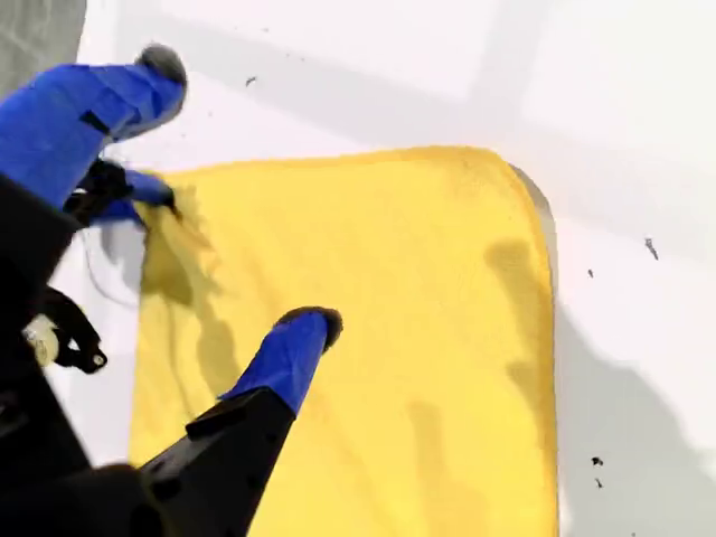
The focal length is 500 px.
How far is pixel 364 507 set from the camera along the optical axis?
272 mm

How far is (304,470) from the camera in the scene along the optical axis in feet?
0.968

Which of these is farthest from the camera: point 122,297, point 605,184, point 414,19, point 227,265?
point 122,297

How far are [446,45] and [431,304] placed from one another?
0.393 ft

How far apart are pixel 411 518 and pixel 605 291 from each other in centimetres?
14.6

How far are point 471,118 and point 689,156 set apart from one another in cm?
8.7

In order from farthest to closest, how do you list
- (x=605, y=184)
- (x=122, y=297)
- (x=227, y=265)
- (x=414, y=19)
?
(x=122, y=297) > (x=227, y=265) > (x=414, y=19) > (x=605, y=184)

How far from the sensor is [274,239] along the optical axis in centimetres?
30.5

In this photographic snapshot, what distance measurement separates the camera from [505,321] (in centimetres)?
22.0

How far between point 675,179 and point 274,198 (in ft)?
0.673

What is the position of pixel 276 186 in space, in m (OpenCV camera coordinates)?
(-0.051, -0.048, 0.302)

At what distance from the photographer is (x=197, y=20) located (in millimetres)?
348

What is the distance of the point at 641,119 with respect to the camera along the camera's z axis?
18.3cm

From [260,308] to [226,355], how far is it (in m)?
0.047

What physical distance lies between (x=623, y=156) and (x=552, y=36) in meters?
0.056

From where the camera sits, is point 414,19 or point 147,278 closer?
point 414,19

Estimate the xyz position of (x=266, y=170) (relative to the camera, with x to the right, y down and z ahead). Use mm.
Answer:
(-58, -59, 306)

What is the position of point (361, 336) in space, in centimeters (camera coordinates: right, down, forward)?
(0.0, 3.7, 27.1)

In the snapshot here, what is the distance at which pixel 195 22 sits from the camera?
0.348 meters

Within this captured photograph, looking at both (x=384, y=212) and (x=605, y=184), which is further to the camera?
(x=384, y=212)

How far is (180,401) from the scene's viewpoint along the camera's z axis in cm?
37.6

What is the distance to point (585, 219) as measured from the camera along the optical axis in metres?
0.199

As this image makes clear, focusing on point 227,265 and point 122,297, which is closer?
point 227,265
